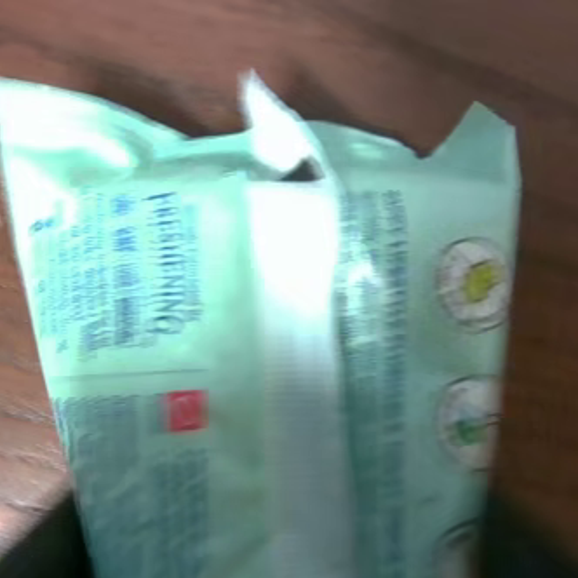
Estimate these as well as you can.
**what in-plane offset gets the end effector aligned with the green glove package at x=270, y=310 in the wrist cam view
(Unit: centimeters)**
right: 0.2; up: 4.0

